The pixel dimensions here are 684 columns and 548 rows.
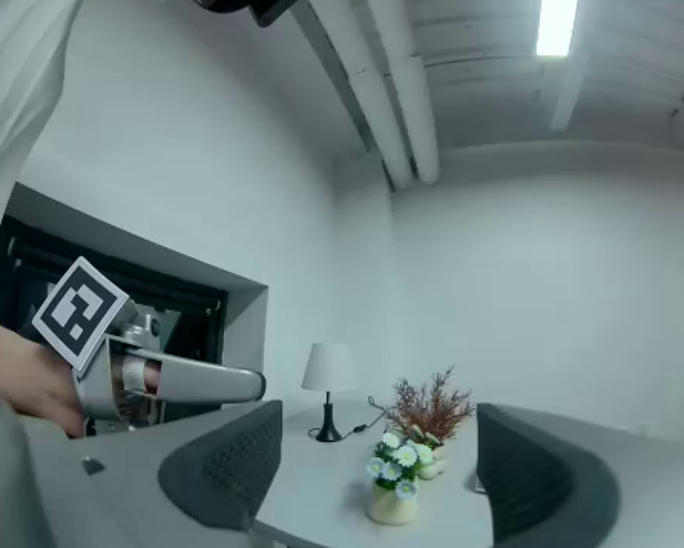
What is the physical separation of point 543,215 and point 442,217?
71.7cm

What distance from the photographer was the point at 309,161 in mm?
1512

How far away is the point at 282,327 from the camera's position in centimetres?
105.4

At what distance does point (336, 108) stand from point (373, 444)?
1891mm

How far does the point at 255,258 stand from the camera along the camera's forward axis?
98.3 centimetres

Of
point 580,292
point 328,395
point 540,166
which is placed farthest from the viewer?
point 540,166

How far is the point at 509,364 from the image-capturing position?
1.077m

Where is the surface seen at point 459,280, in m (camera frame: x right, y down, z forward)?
(0.761, 0.031, 1.384)

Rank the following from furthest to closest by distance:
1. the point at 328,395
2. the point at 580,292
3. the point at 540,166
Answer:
the point at 540,166
the point at 580,292
the point at 328,395

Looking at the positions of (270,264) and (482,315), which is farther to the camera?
(482,315)

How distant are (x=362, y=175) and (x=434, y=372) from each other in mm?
1525

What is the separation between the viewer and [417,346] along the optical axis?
4.583 feet

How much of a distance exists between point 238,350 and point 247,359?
0.250 feet

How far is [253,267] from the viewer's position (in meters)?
0.969

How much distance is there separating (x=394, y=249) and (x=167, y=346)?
1.494m

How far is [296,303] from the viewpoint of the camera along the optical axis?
1.184 metres

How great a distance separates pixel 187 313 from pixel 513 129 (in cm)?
243.2

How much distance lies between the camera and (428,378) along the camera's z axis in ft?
4.259

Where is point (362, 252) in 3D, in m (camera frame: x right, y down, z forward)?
(0.138, -0.146, 1.554)

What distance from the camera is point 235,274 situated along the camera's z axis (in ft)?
2.887

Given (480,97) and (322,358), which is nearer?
(322,358)

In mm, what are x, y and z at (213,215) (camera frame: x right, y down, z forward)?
(-478, -220, 820)
